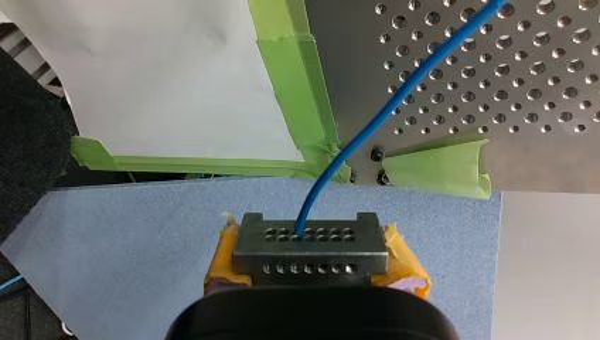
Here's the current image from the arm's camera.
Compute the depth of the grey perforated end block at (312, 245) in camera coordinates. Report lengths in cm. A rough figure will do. 11
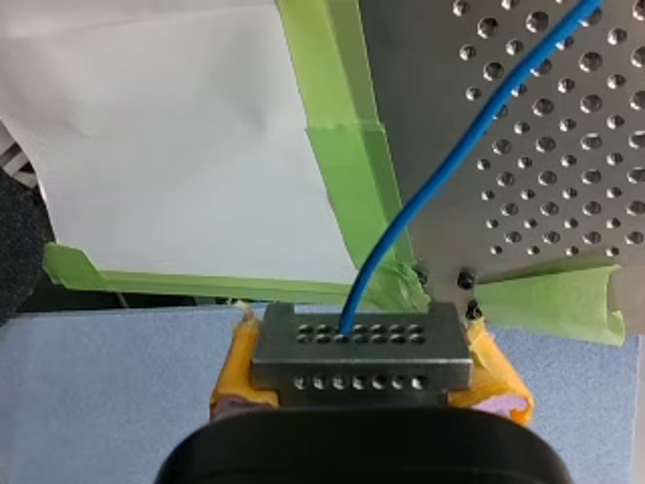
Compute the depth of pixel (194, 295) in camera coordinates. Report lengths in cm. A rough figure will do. 50
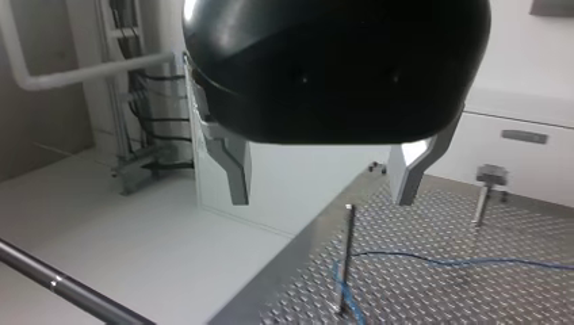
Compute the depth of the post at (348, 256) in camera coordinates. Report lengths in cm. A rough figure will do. 49
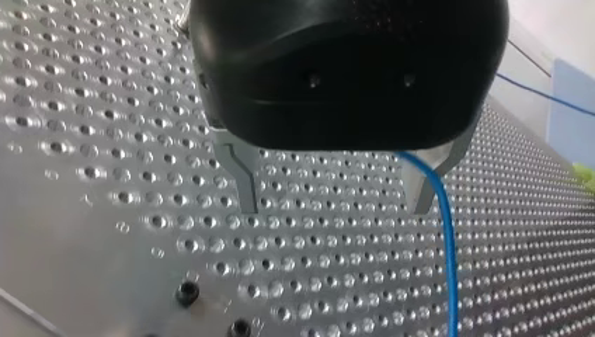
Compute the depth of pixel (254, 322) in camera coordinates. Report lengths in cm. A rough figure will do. 21
